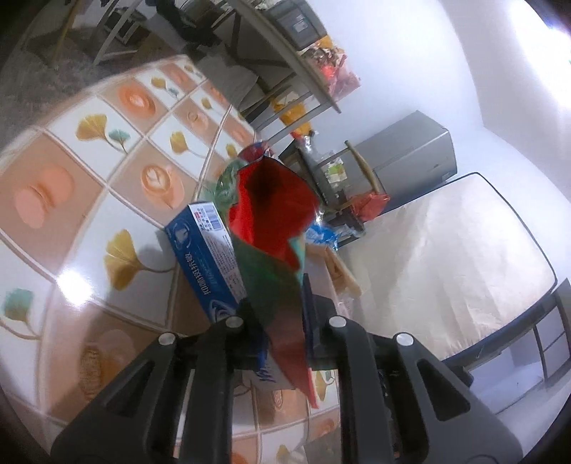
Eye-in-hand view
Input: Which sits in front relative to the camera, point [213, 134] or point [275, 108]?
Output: point [213, 134]
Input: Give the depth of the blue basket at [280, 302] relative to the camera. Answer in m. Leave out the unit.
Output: Not in the image.
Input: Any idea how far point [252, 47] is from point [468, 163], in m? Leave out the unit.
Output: 2.77
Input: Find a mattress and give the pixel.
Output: [446, 246]
